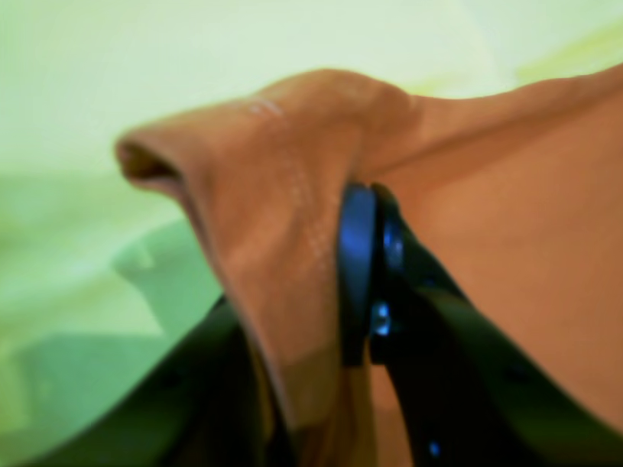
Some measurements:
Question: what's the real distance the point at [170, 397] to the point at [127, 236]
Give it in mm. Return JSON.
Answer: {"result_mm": 87}

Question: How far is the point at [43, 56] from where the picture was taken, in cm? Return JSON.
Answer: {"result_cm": 14.3}

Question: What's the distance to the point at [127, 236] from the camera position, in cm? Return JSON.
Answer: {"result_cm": 13.9}

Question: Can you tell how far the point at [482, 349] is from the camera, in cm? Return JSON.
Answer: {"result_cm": 6.9}

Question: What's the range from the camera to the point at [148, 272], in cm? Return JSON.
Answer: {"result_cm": 13.7}

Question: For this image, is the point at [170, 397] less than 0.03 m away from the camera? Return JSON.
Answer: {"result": false}

